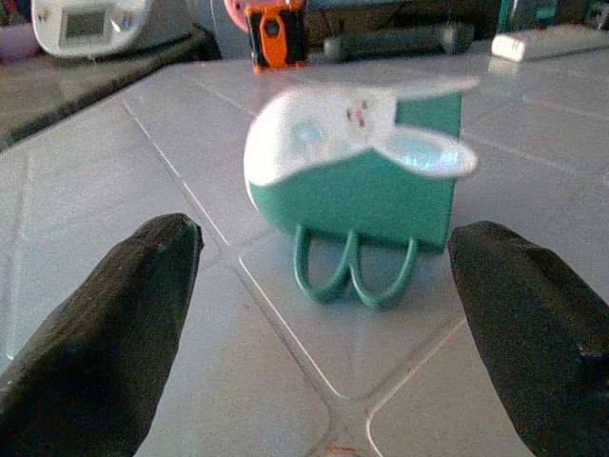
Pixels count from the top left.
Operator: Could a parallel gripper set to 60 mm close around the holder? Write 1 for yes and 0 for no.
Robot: 0
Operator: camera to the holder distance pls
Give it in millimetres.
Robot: 169 mm
